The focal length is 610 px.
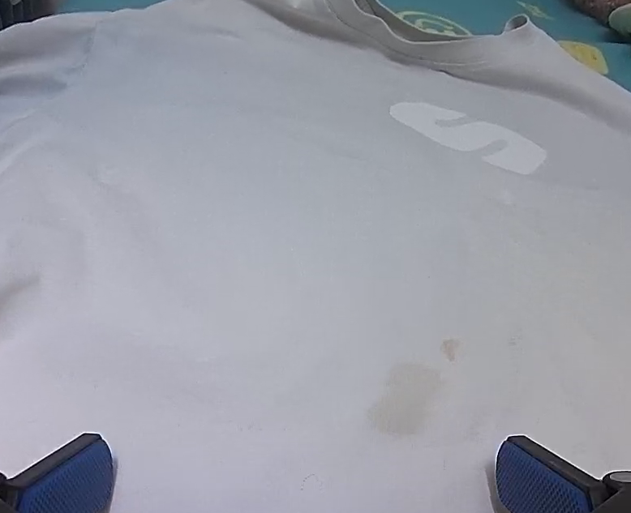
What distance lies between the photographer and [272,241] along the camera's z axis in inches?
9.44

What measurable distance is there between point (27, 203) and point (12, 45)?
0.214 metres

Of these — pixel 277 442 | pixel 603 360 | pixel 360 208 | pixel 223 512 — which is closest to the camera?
pixel 223 512

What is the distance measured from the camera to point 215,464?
16.5 cm

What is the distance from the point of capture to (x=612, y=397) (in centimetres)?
20.2

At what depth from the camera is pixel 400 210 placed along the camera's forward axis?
0.880 feet

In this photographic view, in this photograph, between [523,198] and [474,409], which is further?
[523,198]

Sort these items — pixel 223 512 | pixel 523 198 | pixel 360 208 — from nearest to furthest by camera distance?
pixel 223 512
pixel 360 208
pixel 523 198

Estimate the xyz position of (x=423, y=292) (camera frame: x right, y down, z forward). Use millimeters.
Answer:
(41, 13, 229)

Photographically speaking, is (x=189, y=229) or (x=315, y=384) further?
(x=189, y=229)

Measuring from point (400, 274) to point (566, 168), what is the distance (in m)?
0.163

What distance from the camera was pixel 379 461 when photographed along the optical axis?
0.566ft

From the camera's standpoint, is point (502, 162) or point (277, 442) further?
point (502, 162)

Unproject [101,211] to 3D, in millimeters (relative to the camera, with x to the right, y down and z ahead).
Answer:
(-87, -19, 236)

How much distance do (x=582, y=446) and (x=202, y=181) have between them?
0.187 m

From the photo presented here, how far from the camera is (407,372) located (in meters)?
0.200

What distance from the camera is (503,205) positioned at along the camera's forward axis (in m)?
0.288

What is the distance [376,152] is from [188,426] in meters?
0.180

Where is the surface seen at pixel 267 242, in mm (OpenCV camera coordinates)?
(-19, -5, 239)

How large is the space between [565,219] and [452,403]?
14.6 centimetres

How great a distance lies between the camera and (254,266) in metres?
0.227

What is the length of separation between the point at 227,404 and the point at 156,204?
10.0cm

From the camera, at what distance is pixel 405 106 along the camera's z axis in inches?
13.80
